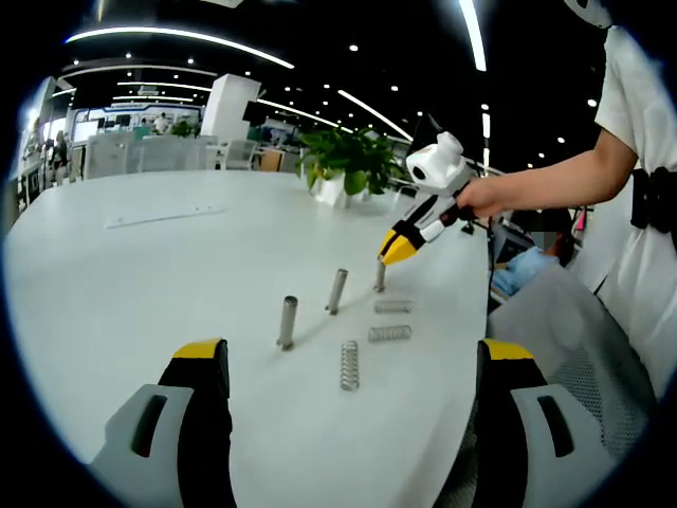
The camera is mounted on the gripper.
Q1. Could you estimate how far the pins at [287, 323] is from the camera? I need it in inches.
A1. around 7.1 inches

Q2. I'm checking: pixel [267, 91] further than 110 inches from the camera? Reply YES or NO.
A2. YES

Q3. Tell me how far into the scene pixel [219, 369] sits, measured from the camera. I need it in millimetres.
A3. around 69 millimetres

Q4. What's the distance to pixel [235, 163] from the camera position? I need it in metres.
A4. around 2.654 metres

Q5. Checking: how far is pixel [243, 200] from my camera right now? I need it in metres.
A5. around 0.578 metres

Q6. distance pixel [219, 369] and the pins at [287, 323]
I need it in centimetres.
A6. around 11.2 centimetres

